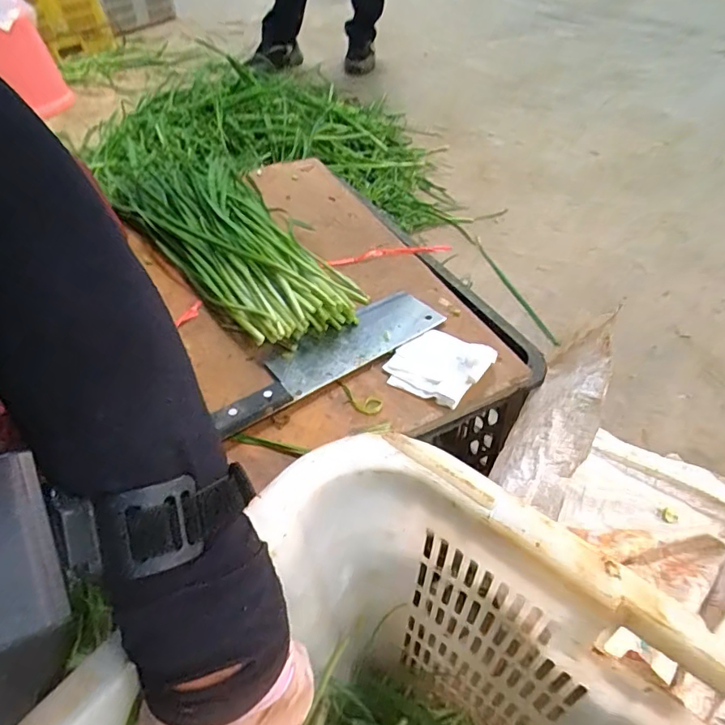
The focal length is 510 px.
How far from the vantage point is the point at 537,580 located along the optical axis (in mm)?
279

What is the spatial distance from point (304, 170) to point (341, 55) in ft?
3.870

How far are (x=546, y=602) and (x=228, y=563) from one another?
7.20 inches

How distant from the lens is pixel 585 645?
28.7cm

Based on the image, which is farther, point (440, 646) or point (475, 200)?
point (475, 200)

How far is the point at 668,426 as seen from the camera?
2.463 feet

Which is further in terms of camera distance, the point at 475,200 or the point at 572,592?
the point at 475,200

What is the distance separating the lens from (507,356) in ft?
1.525

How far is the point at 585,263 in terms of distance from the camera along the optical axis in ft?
3.205

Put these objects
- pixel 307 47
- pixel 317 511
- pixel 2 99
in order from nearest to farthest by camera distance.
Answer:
pixel 2 99, pixel 317 511, pixel 307 47

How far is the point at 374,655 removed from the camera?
0.529 m

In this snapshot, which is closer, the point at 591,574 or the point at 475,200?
the point at 591,574

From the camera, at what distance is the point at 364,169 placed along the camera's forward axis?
3.595 feet

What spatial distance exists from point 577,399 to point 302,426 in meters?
0.222

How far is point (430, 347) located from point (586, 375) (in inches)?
5.31

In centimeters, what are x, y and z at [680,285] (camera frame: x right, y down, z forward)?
(59.6, -14.5, 94.9)

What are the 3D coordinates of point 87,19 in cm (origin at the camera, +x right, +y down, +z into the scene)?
(-96.5, -120.5, 178.3)

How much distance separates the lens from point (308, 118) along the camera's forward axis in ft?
3.870

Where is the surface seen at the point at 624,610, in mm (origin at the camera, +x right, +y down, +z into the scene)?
(130, 123, 253)

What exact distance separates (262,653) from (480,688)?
0.282 meters

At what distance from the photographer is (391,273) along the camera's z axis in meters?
0.559

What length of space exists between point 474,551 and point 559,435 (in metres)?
0.130

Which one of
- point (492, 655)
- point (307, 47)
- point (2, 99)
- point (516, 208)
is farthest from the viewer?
point (307, 47)
